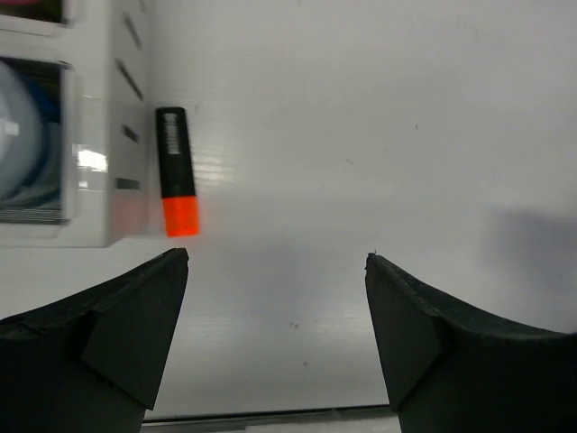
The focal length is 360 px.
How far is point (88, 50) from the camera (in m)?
0.164
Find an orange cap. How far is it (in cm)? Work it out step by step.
Position in the image: (181, 216)
Edge pixels: (179, 196), (182, 235)
Span in the image = √((182 − 179)² + (235 − 196)²) = 39 px
Physical span ≈ 3.2 cm
Distance = focal length × physical span ÷ span in the image = 360 × 3.2 ÷ 39 = 29.5 cm
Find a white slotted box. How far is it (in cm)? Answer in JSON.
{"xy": [100, 135], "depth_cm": 16.7}
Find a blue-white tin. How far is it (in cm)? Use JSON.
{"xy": [22, 135], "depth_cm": 13.1}
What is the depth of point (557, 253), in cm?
39.6
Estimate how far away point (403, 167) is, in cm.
34.7
